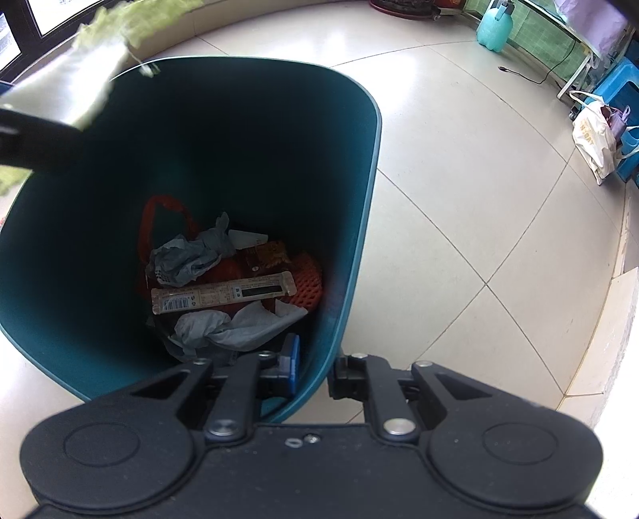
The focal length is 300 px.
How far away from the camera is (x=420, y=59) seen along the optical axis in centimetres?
75.6

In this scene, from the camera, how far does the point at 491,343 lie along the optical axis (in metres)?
0.454

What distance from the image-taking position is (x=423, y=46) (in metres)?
0.807

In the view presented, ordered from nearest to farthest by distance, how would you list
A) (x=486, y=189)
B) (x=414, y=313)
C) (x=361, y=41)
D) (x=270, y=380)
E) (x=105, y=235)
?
1. (x=270, y=380)
2. (x=105, y=235)
3. (x=414, y=313)
4. (x=486, y=189)
5. (x=361, y=41)

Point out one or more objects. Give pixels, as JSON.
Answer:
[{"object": "leaf", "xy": [76, 76]}, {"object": "bin", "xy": [359, 200]}, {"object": "long wrapper", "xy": [223, 296]}]

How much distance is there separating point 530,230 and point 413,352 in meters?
0.411

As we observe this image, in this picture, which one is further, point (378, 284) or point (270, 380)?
point (378, 284)

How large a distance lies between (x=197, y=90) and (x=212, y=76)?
0.019 meters

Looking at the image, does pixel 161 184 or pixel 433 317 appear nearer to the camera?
pixel 161 184

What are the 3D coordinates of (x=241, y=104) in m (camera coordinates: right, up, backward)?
(-0.063, 0.132, -0.198)

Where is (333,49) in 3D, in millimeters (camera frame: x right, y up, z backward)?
(32, 688, -720)

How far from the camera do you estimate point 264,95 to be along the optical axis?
0.615ft

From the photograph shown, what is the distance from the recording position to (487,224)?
537 mm

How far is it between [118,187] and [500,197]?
69.0 cm

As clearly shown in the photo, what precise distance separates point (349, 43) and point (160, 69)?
2.820 ft

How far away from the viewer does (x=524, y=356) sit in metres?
0.450

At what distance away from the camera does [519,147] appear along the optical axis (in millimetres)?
653

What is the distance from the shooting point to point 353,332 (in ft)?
1.448
